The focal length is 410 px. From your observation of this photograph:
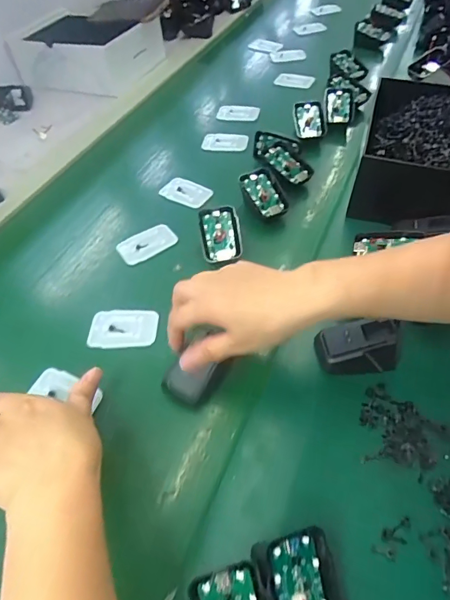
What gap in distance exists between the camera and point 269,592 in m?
0.250

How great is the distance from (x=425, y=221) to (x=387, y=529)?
31.2 centimetres

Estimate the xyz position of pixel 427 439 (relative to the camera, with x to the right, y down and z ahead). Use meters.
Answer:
(0.159, 0.110, 0.333)

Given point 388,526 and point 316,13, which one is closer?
point 388,526

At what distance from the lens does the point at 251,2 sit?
1018mm

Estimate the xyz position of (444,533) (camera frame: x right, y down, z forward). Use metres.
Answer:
(0.150, 0.159, 0.293)

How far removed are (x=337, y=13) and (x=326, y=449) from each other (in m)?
1.015

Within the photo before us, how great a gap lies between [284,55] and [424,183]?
1.750 feet

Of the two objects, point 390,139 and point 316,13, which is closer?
point 390,139

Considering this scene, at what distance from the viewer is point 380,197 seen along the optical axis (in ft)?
1.486

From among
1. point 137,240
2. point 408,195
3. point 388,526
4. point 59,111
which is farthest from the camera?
point 59,111

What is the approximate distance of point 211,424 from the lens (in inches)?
14.00

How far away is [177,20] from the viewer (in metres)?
0.862

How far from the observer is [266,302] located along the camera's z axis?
0.973ft

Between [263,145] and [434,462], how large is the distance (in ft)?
1.438

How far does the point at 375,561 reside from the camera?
0.953 ft

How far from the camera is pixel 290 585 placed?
0.839 feet

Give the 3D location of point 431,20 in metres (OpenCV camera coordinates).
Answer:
(0.410, -0.557, 0.789)

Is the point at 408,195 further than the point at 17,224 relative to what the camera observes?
No

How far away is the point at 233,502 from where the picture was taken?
12.49 inches

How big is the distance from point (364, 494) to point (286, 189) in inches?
13.88

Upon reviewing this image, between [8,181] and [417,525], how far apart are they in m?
0.638

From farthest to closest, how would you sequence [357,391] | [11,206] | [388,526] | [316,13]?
[316,13]
[11,206]
[357,391]
[388,526]
